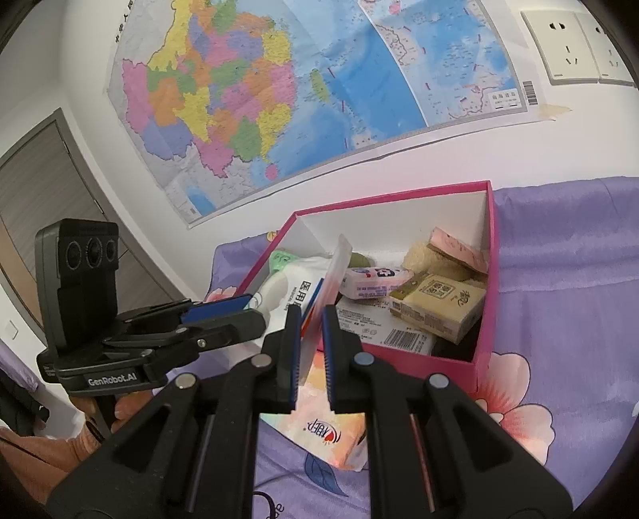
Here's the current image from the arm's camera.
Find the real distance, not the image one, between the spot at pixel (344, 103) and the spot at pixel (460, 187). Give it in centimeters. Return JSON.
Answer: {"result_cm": 17.8}
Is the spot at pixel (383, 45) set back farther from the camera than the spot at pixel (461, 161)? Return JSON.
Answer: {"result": false}
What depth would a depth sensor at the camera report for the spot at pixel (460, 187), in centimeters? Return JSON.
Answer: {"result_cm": 20.6}
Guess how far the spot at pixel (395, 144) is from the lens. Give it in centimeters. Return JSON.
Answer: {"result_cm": 28.2}
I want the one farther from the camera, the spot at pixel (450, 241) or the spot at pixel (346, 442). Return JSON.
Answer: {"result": "spot at pixel (450, 241)"}
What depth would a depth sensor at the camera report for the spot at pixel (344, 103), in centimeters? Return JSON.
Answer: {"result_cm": 27.4}
